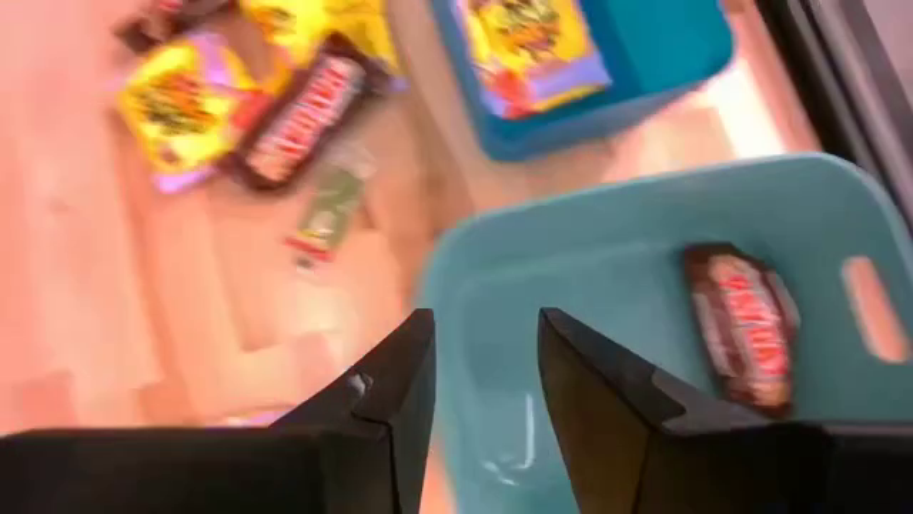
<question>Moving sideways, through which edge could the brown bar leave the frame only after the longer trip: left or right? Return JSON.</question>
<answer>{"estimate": "left"}</answer>
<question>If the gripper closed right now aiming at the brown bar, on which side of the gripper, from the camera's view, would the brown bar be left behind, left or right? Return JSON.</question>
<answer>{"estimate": "right"}</answer>
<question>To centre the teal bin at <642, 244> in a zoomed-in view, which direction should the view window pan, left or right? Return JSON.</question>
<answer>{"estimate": "right"}</answer>
